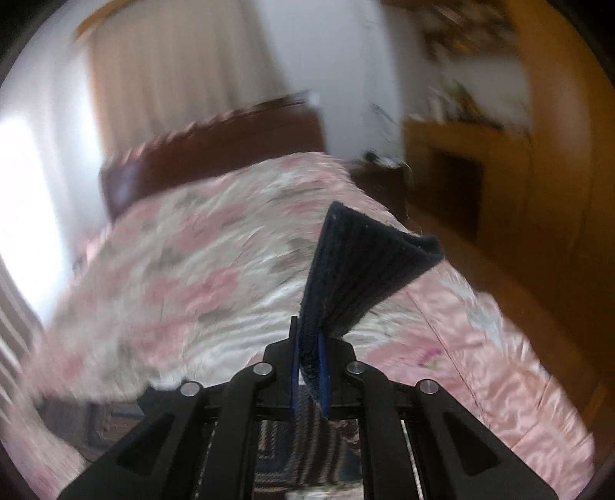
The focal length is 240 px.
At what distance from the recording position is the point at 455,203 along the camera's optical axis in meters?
1.408

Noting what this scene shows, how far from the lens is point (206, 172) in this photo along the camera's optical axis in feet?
4.777

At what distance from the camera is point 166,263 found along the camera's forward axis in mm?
835

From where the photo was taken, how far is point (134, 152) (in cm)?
130.4

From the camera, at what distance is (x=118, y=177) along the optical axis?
4.342 feet

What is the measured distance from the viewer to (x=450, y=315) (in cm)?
38.6

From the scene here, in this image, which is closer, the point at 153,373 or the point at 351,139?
the point at 153,373

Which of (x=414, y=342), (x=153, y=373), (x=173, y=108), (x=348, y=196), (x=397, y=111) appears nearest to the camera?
(x=414, y=342)

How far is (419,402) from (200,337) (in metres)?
0.541

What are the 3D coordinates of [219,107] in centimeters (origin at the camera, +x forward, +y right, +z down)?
(128.1, -60.0, -105.8)

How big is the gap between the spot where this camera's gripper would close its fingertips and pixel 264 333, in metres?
0.362

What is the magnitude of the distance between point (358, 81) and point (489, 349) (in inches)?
75.91

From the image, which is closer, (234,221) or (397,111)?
(234,221)

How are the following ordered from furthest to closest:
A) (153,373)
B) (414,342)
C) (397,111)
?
1. (397,111)
2. (153,373)
3. (414,342)

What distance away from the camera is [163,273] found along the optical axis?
784 mm

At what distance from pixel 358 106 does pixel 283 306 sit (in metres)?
1.724

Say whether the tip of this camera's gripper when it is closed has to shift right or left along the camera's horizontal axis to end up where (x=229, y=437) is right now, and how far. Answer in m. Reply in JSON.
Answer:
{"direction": "left", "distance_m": 0.022}

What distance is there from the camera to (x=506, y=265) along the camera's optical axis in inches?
41.54

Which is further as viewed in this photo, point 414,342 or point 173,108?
point 173,108

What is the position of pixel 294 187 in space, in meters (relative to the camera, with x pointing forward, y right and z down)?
(1.142, -0.064, -0.376)

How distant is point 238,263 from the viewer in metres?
0.717

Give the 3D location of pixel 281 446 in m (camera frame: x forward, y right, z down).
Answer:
(0.261, -0.037, 0.263)

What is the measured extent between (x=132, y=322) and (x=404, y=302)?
788 mm

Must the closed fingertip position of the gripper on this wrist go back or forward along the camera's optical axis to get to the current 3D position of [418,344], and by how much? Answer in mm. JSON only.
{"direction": "forward", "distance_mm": 231}

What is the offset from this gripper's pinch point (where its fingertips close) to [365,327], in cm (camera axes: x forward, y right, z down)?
(29.0, 10.7, 8.5)

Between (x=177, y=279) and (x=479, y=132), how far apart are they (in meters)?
1.691

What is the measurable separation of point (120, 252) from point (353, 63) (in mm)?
2067
